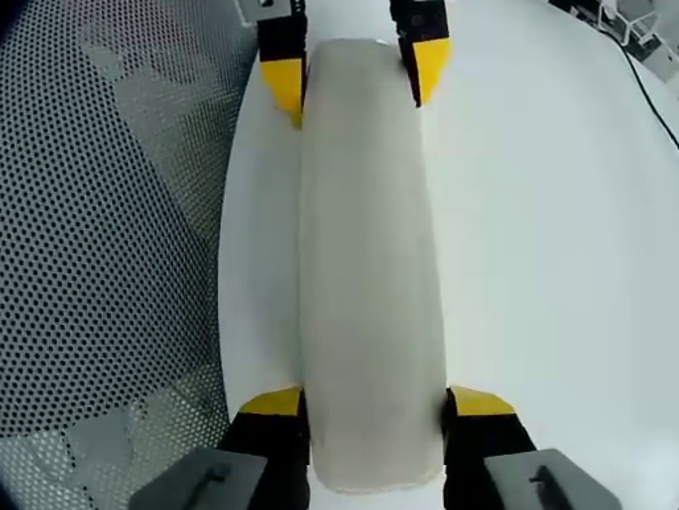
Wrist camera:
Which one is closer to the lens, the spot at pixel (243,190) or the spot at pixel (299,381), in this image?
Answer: The spot at pixel (299,381).
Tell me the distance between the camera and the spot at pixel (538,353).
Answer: 12.1 centimetres.
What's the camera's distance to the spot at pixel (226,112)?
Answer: 16.7 centimetres.
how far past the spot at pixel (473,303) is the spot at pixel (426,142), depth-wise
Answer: 2.0 centimetres.
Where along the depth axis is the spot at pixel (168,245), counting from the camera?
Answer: 13.4 centimetres.
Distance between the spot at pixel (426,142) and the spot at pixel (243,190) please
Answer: 10.7 centimetres.
